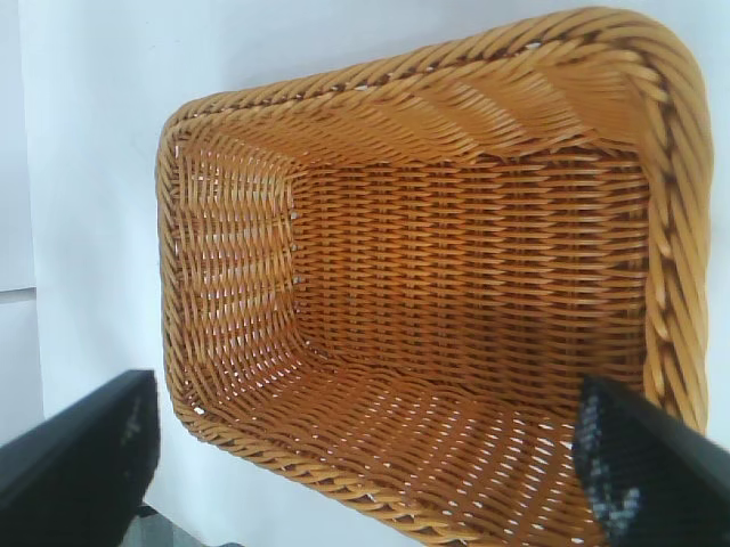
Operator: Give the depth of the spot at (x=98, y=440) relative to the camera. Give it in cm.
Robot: 9.6 centimetres.
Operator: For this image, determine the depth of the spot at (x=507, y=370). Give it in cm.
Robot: 28.5 centimetres.
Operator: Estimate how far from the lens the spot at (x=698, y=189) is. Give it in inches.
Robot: 6.1 inches.
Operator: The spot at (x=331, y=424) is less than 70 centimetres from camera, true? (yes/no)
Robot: Yes.
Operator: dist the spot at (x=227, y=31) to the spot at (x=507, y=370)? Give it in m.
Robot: 0.299 metres.
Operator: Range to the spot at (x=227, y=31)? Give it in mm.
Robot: 412 millimetres.
